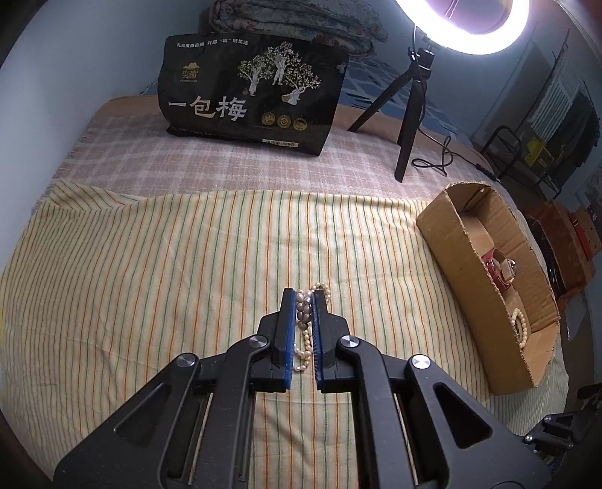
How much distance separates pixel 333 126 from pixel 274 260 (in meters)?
0.27

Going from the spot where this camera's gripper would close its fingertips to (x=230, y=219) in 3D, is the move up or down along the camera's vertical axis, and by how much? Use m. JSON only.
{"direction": "up", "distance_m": 0.052}

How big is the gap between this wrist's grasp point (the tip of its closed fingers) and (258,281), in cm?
6.7

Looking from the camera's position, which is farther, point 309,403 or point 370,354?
point 309,403

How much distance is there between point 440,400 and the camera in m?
0.05

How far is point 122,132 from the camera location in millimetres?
256

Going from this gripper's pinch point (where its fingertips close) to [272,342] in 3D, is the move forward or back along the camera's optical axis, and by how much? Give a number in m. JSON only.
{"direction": "back", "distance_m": 0.049}

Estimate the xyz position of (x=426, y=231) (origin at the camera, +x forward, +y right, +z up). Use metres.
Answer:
(0.245, 0.146, 0.006)

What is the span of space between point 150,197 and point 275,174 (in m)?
0.14

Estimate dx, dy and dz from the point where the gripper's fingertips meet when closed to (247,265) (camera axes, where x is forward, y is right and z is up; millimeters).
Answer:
(61, -46, 11)

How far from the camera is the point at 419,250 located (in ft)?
0.80

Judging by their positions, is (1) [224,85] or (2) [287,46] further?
(1) [224,85]

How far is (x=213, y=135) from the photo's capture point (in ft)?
0.90

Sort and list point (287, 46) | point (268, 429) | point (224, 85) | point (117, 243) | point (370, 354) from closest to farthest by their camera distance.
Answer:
point (370, 354) → point (268, 429) → point (117, 243) → point (287, 46) → point (224, 85)

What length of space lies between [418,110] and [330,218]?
20.8cm

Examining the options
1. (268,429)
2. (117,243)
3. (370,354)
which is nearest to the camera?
(370,354)

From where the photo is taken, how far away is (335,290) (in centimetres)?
19.8

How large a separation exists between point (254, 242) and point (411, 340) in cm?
17.1

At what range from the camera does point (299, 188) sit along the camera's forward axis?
10.05 inches

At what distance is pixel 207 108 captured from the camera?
0.785 feet

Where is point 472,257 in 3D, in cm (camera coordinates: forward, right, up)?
(17.9, 16.4, -1.9)

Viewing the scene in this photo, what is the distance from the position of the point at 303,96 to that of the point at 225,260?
201mm

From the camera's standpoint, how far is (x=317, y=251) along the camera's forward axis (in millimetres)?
216

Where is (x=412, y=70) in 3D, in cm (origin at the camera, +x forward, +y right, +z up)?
(23.0, 15.1, 22.9)

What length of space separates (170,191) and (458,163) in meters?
0.54

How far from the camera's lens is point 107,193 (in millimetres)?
192

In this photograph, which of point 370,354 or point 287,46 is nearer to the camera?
point 370,354
